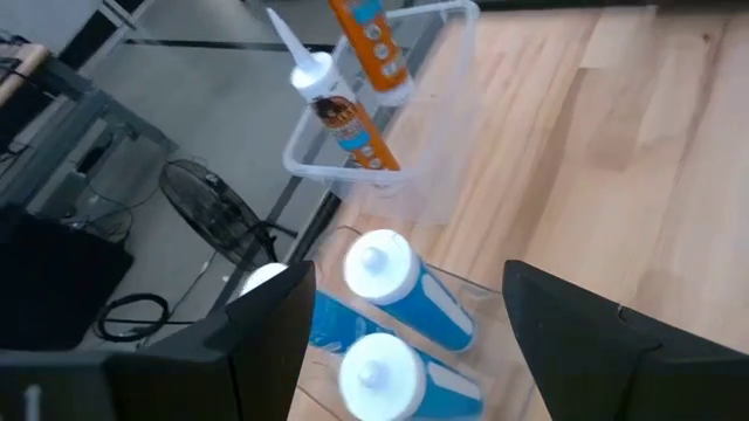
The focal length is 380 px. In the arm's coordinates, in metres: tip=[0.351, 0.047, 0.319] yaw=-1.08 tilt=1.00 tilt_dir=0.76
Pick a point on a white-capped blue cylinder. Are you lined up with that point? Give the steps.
White-capped blue cylinder: at (389, 276)
Where the gripper would land if it went straight down: (520, 411)
Gap right in the picture: about -0.048 m
Gap up in the picture: about 0.054 m
Picture right, in the arm's axes = (cos(yaw), sin(yaw)) = (cos(-1.08), sin(-1.08)) = (0.471, -0.882)
Picture up, in the arm's axes = (-sin(yaw), cos(yaw)) = (0.882, 0.471)
Move = gap right * picture right + gap up * picture up = -0.048 * (0.471, -0.882) + 0.054 * (0.882, 0.471) = (0.025, 0.068) m
New position = tip + move = (0.351, 0.047) + (0.025, 0.068) = (0.376, 0.115) m
Distance to move = sqrt(0.025^2 + 0.068^2) = 0.072 m
Lined up (within 0.02 m)? 0.072 >= 0.02, so no
